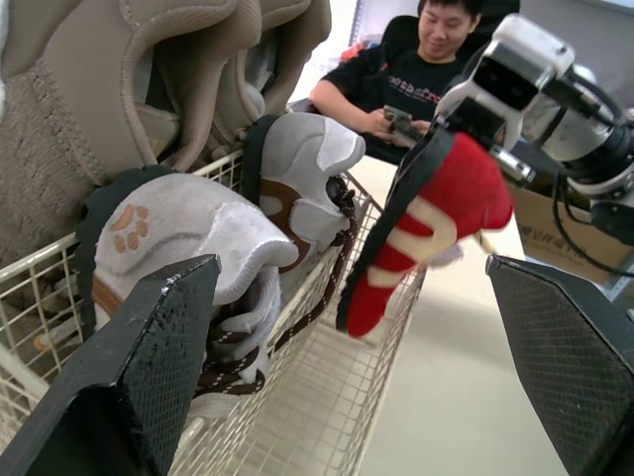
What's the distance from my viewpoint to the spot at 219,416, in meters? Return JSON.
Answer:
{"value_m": 0.163}
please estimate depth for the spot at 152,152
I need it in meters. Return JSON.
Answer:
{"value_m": 0.159}
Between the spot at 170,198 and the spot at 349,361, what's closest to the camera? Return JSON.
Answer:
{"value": "spot at 170,198"}
